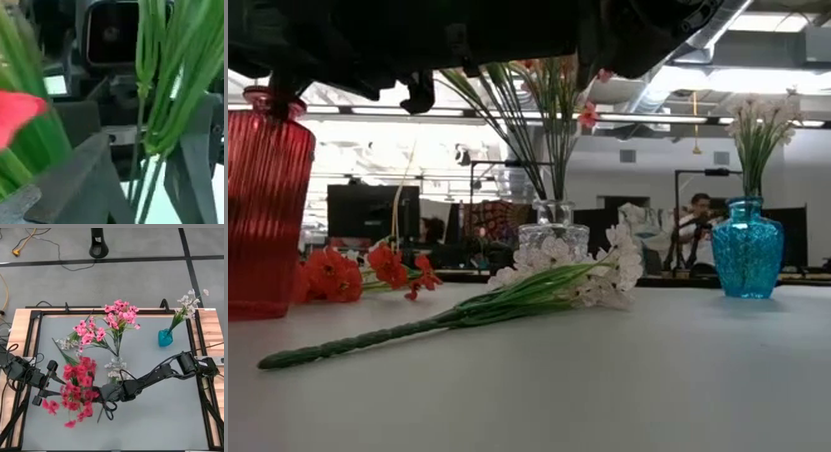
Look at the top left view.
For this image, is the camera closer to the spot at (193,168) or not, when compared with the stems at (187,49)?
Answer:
no
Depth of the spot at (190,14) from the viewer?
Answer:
13.3 cm
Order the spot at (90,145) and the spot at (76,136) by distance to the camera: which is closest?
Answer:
the spot at (90,145)
